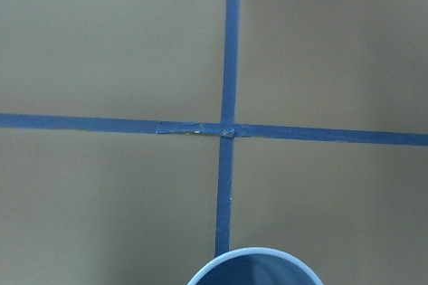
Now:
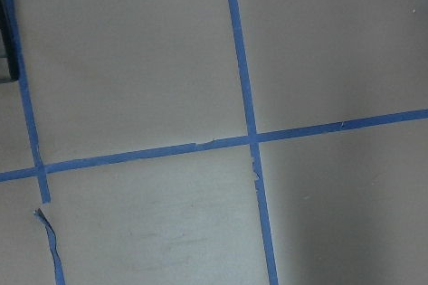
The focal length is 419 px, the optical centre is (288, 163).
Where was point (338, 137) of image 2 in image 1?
out of view
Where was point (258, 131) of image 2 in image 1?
out of view
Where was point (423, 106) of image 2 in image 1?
out of view
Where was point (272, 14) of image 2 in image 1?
out of view
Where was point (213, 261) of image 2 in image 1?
out of view
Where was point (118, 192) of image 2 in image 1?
out of view
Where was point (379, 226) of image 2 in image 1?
out of view
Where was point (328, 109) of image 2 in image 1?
out of view
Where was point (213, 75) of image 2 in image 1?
out of view
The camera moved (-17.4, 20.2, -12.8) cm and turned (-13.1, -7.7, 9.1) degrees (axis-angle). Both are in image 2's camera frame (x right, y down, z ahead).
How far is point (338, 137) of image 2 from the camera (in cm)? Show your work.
In image 1: out of view, so can't triangulate
Estimated depth ≈ 47.0 cm
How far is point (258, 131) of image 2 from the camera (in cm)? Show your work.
In image 1: out of view, so can't triangulate
Estimated depth ≈ 46.9 cm
